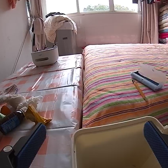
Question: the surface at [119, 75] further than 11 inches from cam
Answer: Yes.

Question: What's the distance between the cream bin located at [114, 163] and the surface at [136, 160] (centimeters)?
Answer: roughly 7.2 centimeters

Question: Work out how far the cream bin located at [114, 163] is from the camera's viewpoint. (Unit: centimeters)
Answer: 31.3 centimeters from the camera.

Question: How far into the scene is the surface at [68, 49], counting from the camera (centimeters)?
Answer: Around 221.0 centimeters.

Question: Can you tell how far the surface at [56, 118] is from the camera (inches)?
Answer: Estimated at 13.2 inches.

